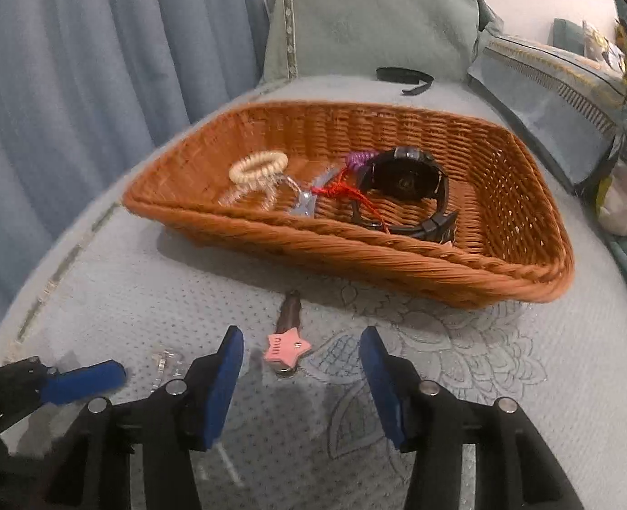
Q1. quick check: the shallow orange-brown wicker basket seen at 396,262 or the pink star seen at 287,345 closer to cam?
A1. the shallow orange-brown wicker basket

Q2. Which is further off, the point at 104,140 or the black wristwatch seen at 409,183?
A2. the point at 104,140

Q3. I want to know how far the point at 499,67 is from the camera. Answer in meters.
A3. 0.508 meters

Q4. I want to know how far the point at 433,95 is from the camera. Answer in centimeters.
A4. 54.9 centimeters

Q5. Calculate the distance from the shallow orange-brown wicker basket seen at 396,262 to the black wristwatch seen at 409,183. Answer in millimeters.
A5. 94 millimeters

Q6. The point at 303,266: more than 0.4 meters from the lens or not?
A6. no

